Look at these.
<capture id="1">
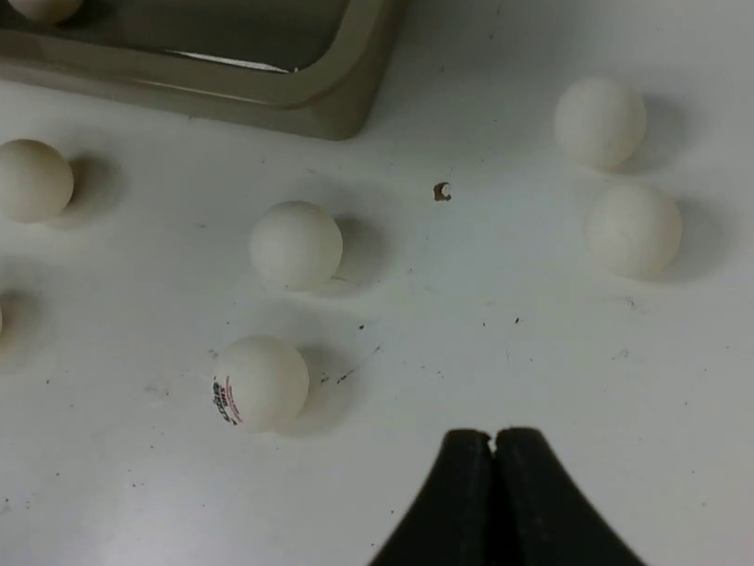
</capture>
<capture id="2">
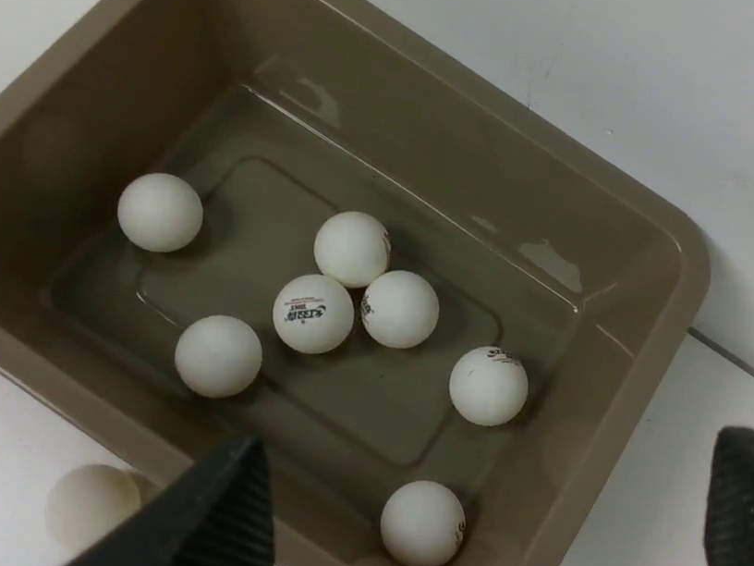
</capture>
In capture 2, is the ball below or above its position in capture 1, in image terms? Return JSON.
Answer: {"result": "below"}
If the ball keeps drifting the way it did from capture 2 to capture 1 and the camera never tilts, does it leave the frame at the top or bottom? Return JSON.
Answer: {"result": "top"}
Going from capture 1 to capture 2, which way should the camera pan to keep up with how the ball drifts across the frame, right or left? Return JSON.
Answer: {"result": "left"}
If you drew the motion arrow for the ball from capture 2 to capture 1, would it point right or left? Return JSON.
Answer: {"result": "right"}
